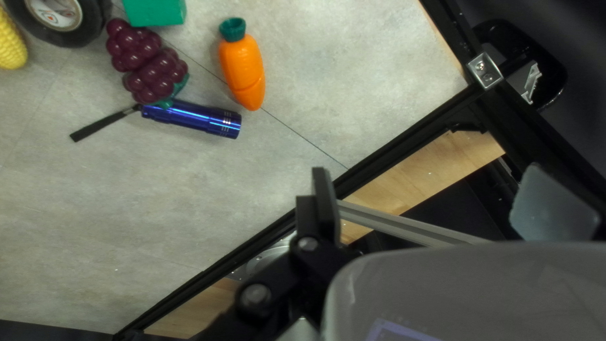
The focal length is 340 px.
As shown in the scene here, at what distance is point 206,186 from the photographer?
410 millimetres

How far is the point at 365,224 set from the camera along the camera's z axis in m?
0.38

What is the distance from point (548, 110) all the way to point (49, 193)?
1.880 feet

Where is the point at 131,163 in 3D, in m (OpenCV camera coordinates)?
(-0.182, -0.010, 0.366)

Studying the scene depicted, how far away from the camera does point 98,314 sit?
0.61 metres

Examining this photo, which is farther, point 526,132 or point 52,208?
point 52,208

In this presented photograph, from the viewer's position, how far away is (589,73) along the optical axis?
1.187 ft

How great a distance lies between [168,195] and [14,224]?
0.619ft

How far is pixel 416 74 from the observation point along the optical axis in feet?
1.10

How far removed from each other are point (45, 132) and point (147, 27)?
156 millimetres

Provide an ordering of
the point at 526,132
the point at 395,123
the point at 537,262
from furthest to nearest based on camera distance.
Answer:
the point at 395,123, the point at 526,132, the point at 537,262

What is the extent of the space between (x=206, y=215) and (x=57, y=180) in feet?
0.55

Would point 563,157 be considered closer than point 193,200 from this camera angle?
Yes

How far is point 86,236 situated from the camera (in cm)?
44.7

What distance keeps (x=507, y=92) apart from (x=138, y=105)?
350 millimetres

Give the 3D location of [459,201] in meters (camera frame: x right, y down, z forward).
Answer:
(0.277, 0.050, 0.595)

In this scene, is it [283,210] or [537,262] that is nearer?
[537,262]

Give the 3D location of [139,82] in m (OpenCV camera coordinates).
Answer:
(-0.121, -0.067, 0.255)

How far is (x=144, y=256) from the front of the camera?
49.9cm

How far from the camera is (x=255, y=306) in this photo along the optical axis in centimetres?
9.2

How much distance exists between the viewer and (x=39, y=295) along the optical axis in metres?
0.54

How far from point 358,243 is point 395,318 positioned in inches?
21.02

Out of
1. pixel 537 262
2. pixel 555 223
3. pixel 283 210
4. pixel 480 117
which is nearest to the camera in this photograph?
pixel 537 262
